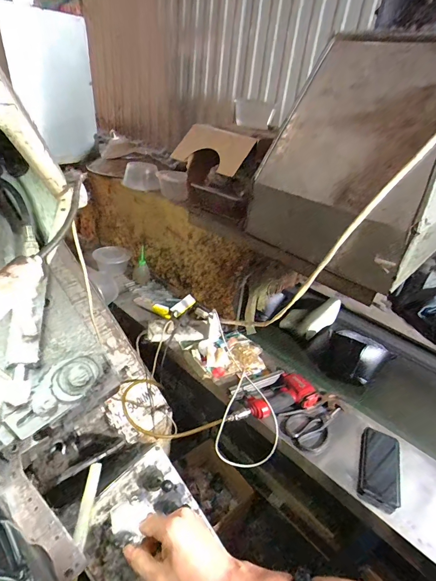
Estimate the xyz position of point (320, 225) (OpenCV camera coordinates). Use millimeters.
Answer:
(248, -158, 796)

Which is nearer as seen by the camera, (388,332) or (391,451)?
(391,451)

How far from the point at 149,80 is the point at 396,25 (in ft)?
5.443

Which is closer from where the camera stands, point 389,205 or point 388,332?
point 389,205

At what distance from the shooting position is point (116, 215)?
1412 millimetres

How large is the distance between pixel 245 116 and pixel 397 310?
3.606ft

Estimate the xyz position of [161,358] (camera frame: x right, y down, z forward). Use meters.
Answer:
(-0.182, 0.219, 1.056)

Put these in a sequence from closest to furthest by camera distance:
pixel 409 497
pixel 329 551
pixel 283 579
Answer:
pixel 283 579 → pixel 409 497 → pixel 329 551

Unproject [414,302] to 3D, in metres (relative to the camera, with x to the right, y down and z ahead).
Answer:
(0.711, 0.044, 1.186)

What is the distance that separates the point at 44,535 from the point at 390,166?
2.819ft

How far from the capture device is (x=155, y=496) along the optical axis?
2.264 ft

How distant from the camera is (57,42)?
1185mm

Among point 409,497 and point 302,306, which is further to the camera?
point 302,306

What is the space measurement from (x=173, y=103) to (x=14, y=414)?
1.960m

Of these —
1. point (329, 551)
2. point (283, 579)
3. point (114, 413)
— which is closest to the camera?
point (283, 579)

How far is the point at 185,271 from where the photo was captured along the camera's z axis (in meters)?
1.189

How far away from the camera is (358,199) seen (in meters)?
0.730

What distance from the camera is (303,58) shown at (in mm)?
1280

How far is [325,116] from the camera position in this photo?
2.547 feet

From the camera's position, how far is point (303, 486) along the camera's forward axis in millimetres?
1160

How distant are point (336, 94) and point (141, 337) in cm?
85.5

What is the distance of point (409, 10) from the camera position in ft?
2.204

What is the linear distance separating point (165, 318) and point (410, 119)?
0.868 m
